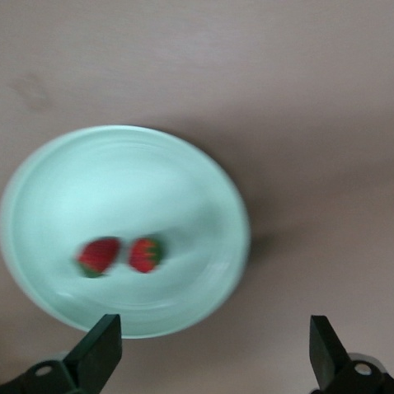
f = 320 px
[request] up/down in my cam frame to face the plate seen at [69, 173]
Use a full sentence.
[reply] To aim directly at the plate seen at [69, 173], the end effector must shift, in its own camera frame, up.
[request] Along the line the hand is pointing, how far ahead of the fingertips does the plate seen at [69, 173] lie? Use a full sentence.
[reply] Looking down the gripper's axis, the fingertips are behind the plate seen at [69, 173] by 0.106 m.
[request] Should the TCP slide left or right to align with the plate seen at [69, 173]? Use a full sentence.
[reply] In this image, the plate seen at [69, 173] sits on the gripper's left.
